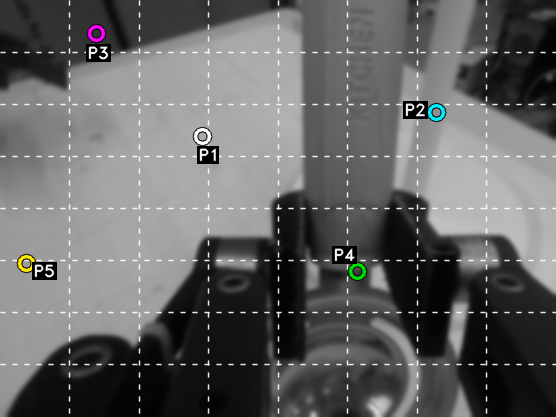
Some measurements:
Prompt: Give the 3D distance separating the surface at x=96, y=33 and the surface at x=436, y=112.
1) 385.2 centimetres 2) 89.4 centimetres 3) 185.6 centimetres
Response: 3) 185.6 centimetres

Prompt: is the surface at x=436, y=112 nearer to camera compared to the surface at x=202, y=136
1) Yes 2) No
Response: 1) Yes

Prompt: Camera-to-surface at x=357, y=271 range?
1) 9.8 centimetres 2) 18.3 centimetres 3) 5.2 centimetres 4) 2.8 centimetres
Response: 1) 9.8 centimetres

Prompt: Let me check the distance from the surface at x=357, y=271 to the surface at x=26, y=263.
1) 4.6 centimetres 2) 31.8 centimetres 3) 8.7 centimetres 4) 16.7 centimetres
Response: 2) 31.8 centimetres

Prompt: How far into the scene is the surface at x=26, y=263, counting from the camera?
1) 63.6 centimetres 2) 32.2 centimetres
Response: 2) 32.2 centimetres

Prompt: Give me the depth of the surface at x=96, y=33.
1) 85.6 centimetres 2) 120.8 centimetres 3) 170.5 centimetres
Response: 3) 170.5 centimetres

